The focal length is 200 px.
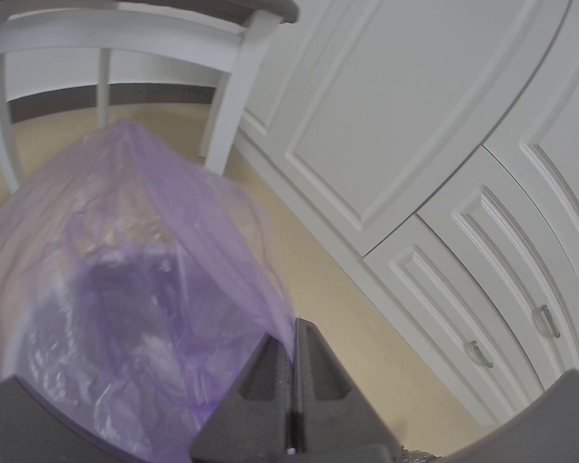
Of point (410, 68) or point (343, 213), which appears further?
point (343, 213)

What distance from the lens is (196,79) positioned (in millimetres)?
730

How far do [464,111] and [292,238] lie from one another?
1.611 feet

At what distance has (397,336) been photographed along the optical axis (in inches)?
19.33

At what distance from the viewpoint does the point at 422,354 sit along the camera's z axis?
46.1 centimetres

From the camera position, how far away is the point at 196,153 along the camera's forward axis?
23.95 inches

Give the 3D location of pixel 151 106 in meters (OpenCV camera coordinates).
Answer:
(-0.593, -0.524, 0.660)

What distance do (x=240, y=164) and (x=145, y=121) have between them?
412 millimetres

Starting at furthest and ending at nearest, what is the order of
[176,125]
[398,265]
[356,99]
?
[176,125]
[398,265]
[356,99]

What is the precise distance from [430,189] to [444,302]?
26.1 centimetres

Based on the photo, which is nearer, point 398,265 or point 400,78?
point 400,78

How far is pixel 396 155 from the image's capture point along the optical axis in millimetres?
366

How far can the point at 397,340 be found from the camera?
1.582ft

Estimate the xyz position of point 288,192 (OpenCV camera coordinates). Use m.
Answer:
(-0.004, -0.118, 0.612)

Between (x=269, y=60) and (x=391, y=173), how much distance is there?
0.48 m

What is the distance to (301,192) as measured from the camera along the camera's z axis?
0.58 m

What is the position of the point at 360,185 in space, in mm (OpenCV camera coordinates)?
(163, -105, 444)

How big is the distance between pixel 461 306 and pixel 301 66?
699 mm

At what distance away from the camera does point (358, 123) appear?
395 mm

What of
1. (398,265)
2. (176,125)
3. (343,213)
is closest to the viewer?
(398,265)

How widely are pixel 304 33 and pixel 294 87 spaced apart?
0.15 metres

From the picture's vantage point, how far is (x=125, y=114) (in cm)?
56.1

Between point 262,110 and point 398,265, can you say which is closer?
point 398,265
